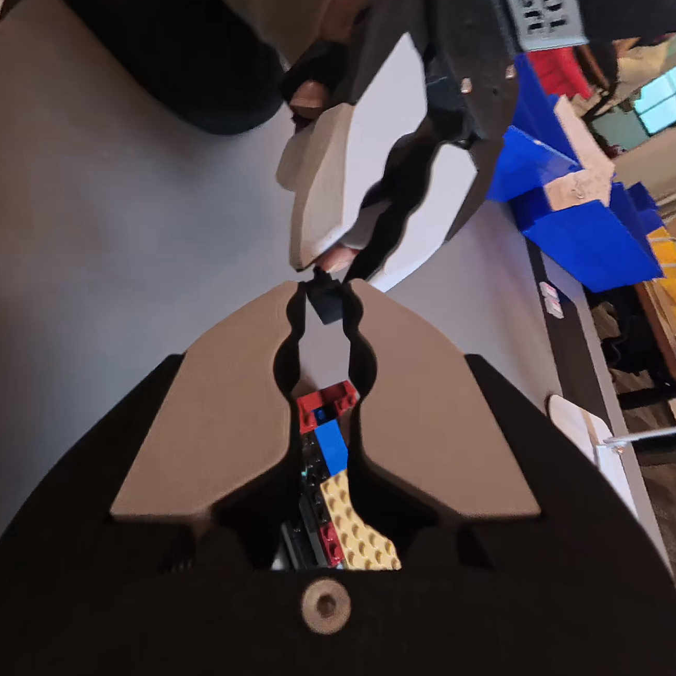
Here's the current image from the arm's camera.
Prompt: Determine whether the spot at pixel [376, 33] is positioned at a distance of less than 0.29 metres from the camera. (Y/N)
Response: Y

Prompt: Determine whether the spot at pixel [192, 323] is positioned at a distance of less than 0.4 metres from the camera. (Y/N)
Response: Y

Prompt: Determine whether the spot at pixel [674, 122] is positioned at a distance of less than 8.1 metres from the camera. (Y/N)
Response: Y

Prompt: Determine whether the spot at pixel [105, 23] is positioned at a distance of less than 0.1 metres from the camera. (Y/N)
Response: N

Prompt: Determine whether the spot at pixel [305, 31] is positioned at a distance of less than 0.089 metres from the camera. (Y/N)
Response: N

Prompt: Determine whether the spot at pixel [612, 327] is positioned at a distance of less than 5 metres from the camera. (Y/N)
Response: Y

